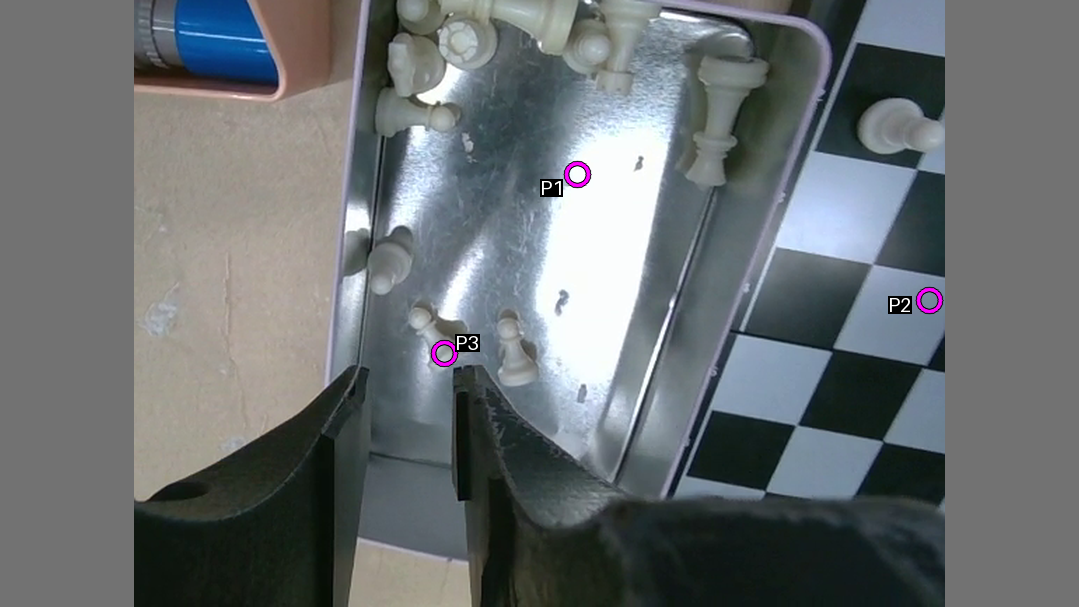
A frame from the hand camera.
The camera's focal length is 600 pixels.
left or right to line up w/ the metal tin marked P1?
Right.
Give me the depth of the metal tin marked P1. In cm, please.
Roughly 20.5 centimeters.
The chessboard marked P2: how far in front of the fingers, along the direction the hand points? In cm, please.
Roughly 4.5 centimeters.
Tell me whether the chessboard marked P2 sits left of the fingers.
No.
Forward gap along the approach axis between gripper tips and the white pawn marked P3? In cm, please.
Roughly 4.7 centimeters.
